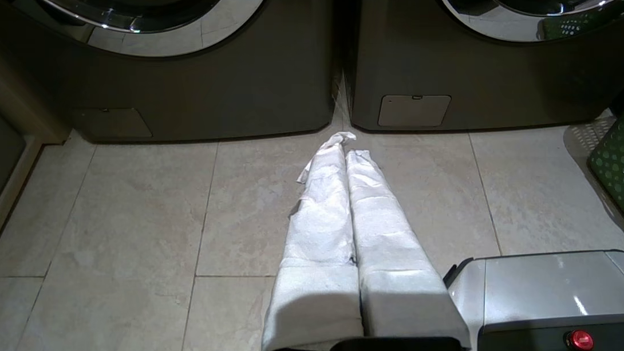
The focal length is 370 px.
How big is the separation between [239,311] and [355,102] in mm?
565

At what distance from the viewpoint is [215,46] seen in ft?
2.42

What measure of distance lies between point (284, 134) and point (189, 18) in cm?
41.0

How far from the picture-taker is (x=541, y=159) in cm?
95.2

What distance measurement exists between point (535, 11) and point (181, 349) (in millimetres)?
950

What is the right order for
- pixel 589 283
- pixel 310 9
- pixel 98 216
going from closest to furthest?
pixel 589 283 < pixel 310 9 < pixel 98 216

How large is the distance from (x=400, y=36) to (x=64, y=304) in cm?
90.8

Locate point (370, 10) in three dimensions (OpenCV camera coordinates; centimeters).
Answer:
(11.1, -31.6, 70.7)

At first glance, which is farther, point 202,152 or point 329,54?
point 202,152

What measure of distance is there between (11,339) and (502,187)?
114.8cm

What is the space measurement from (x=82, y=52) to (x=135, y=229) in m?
0.41

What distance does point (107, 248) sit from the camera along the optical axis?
2.824ft

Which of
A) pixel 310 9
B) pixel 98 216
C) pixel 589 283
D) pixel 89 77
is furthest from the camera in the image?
pixel 98 216

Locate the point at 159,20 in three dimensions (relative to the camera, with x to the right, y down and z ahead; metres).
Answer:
(-0.288, -0.292, 0.695)

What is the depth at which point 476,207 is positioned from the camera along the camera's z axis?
0.88 meters

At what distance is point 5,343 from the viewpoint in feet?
2.48

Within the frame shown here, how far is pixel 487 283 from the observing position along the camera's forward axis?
21.20 inches

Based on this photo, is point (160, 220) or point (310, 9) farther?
point (160, 220)

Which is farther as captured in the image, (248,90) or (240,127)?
(240,127)

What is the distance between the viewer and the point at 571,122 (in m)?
0.99

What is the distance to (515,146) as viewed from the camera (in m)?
0.98

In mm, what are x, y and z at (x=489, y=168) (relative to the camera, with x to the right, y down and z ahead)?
(452, -19, 943)

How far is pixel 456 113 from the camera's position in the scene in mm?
931
